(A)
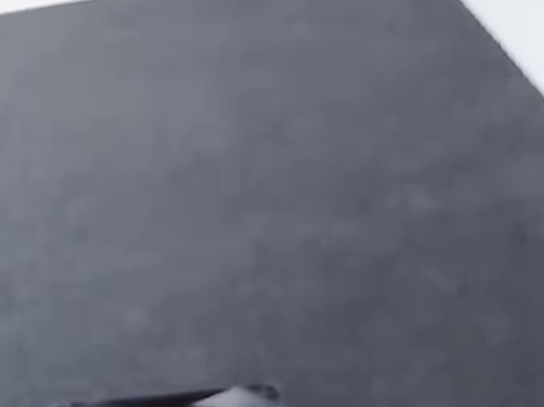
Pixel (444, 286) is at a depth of 17.5 in.
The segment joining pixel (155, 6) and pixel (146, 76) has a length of 8.0 in.
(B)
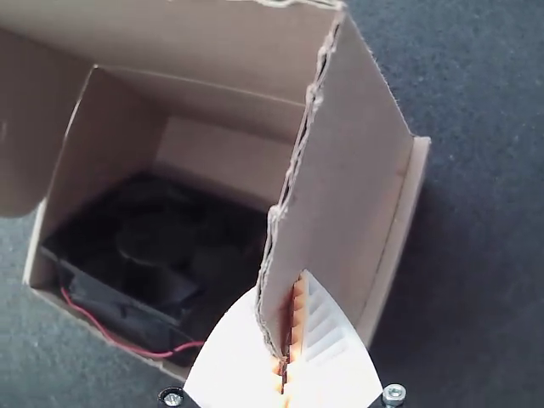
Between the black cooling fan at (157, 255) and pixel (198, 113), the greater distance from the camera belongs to pixel (198, 113).
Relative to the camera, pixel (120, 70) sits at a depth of 8.7 in.
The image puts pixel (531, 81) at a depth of 9.7 in.
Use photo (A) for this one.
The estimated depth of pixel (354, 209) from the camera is 20.3 in.
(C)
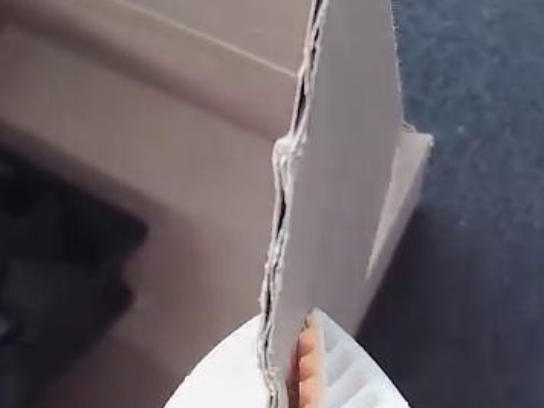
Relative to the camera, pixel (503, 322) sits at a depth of 10.4 in.
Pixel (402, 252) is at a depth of 10.8 in.
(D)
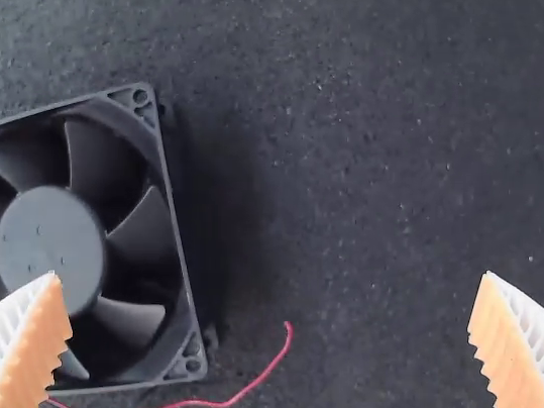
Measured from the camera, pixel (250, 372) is 7.7 in away.
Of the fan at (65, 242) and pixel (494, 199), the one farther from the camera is pixel (494, 199).
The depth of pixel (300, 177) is 7.8 in.
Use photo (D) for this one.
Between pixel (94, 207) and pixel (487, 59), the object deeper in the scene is pixel (487, 59).
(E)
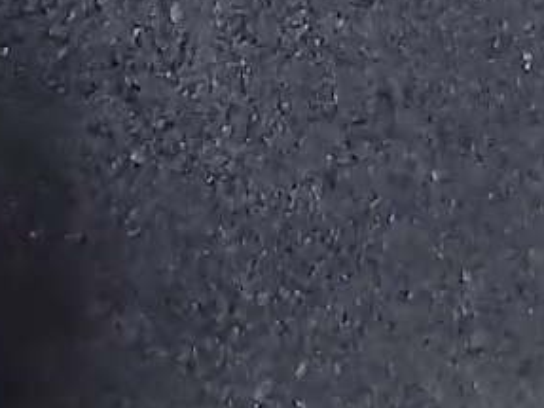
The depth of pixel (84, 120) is 5.3 in.
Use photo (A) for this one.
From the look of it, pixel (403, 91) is 26.0 in from the camera.
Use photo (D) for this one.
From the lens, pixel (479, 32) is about 7.8 in away.
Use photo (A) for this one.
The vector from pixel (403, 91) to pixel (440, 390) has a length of 13.0 in.
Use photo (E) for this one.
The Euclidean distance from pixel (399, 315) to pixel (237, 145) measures 1.3 in.
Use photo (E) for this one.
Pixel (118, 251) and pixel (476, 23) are 2.3 in apart.
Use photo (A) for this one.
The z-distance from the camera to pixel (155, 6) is 35.8 in.
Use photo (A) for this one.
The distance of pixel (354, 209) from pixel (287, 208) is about 1.6 in.
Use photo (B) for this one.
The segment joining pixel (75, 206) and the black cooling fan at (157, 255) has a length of 2.5 in.
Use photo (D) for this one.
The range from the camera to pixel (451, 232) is 7.7 in.
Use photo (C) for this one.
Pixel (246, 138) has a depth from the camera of 11.3 in.
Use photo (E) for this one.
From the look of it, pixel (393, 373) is 5.6 in from the camera.
